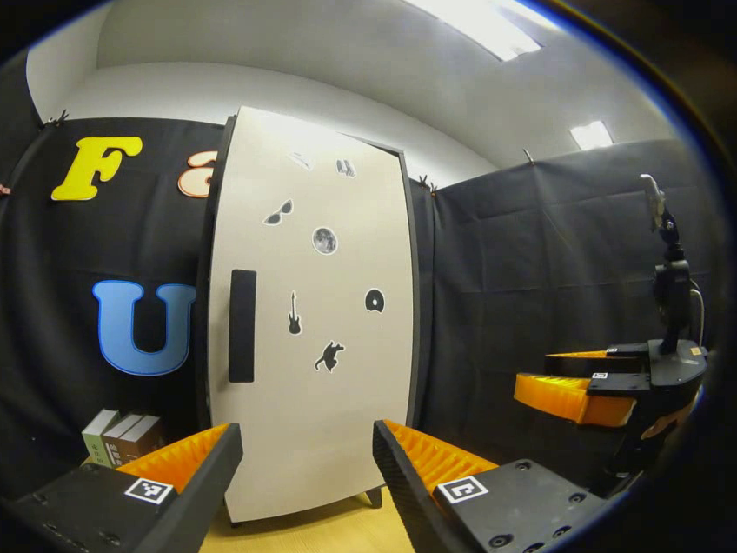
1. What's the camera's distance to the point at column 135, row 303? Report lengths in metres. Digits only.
0.584
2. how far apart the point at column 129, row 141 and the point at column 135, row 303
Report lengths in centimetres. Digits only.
70.5
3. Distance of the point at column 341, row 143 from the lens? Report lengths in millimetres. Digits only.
485
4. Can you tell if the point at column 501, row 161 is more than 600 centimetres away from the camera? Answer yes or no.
No
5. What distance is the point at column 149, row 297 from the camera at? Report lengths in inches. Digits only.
24.2
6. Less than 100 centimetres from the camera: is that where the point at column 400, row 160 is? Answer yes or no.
Yes
